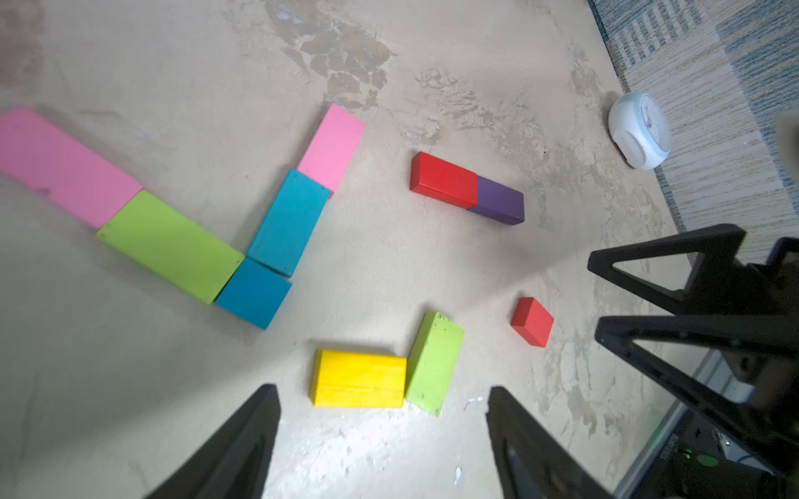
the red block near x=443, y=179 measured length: 2.4 inches
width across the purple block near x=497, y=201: 1.3 inches
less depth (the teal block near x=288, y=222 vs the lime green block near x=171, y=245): the lime green block
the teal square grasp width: 1.2 inches
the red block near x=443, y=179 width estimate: 1.3 inches
